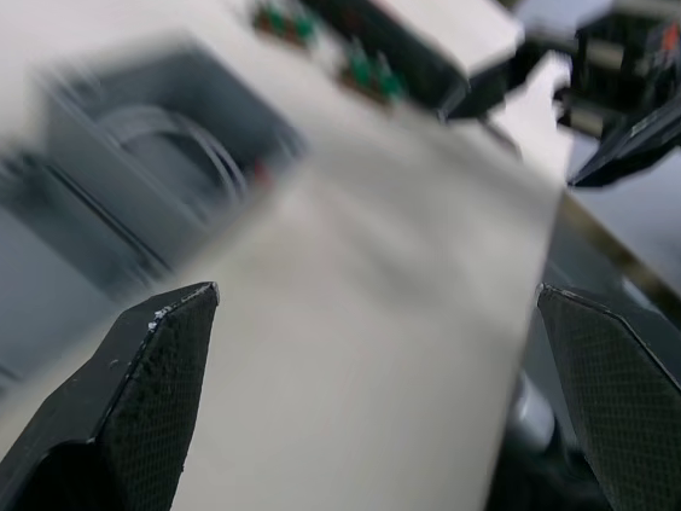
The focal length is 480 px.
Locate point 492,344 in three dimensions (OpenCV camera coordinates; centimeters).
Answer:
(8.5, 5.0, 26.8)

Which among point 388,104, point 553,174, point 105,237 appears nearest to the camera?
point 105,237

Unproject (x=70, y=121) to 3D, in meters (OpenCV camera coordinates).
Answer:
(-0.093, -0.046, 0.161)

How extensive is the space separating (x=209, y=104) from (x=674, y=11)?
23.6 centimetres

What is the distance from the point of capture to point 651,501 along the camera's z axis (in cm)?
6.5

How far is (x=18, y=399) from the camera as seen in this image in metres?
0.131

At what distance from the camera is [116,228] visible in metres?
0.181

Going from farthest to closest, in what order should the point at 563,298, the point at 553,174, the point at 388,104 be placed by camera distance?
the point at 553,174, the point at 388,104, the point at 563,298

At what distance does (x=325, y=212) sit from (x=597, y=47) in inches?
6.70

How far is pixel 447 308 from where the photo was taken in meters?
0.264

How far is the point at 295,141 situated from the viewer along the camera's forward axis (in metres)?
0.205

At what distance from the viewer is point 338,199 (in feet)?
0.876

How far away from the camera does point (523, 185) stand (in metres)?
0.411

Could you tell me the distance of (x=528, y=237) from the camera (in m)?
0.363

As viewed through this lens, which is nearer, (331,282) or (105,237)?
(105,237)

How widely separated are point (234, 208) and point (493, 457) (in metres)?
0.166

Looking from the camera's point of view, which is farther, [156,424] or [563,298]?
[563,298]

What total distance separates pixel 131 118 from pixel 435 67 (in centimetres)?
24.0

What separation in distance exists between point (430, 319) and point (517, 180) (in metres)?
0.214

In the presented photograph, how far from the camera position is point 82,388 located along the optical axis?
6.1cm

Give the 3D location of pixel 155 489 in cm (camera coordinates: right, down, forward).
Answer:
(-2.7, 3.4, 6.8)

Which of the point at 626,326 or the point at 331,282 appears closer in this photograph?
the point at 626,326

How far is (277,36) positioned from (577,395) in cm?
31.4
